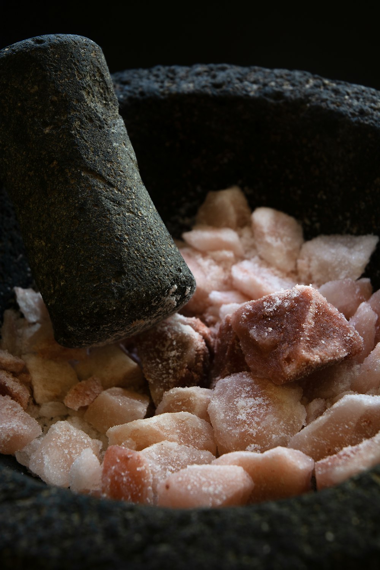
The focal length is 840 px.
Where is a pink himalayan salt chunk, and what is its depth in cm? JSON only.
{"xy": [293, 334], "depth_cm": 23.5}
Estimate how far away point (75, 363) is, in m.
0.27
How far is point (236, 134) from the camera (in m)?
0.31
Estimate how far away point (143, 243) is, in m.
0.25
